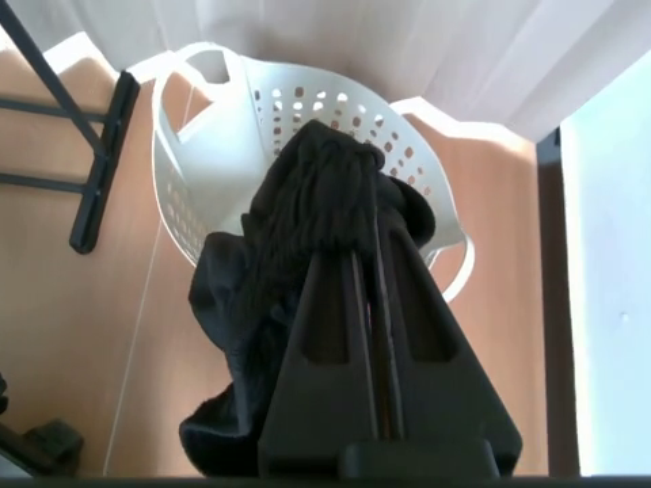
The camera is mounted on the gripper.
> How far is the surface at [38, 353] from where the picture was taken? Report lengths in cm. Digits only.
79.6
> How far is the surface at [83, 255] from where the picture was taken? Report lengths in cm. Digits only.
86.1
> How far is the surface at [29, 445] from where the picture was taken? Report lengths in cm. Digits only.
58.8
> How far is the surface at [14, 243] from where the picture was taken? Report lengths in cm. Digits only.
85.2
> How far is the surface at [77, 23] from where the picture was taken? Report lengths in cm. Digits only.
95.2
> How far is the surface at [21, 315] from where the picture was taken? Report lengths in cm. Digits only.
81.3
